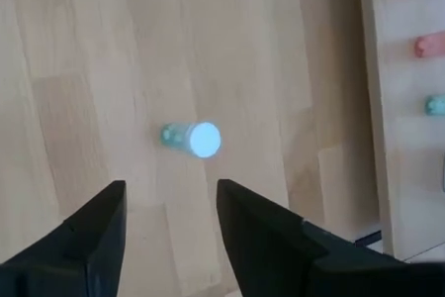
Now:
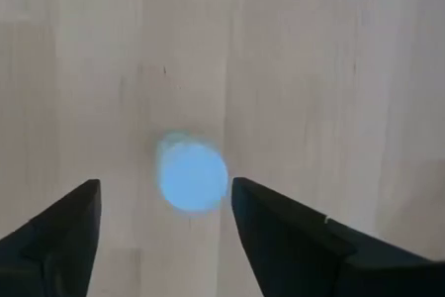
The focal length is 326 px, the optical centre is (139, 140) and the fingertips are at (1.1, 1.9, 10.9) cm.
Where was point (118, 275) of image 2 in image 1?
[153, 225]
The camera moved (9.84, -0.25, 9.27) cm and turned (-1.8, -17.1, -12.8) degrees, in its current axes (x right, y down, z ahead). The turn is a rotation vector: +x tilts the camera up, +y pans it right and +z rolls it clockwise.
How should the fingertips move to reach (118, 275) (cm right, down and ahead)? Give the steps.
Match in image 1: (153, 225)
Lens distortion: small
Without the rotation = (153, 225) rotated by (1.8, 17.1, 12.8) degrees = (234, 230)
Disparity in x = 234 − 118 = 116 px
Pixels from centre = 234 − 139 = 95 px
Depth = (focal length × move right − pixels from centre × move ahead) ÷ disparity = (326 × 9.84 − 95 × 9.27) ÷ 116 = (3207.84 − 880.65) ÷ 116 = 2327.19 ÷ 116 = 20.1 cm
Right of the camera = (x − centre x) × depth ÷ focal length = (118 − 139) × 20.1 ÷ 326 = -1.3 cm
Down from the camera = (y − centre y) × depth ÷ focal length = (275 − 140) × 20.1 ÷ 326 = 8.3 cm
From the fingertips = (right, down, depth) − fingertips = (-1.3, 8.3, 20.1) − (1.1, 1.9, 10.9) = (-2.4, 6.4, 9.2) cm
Between the fingers? no
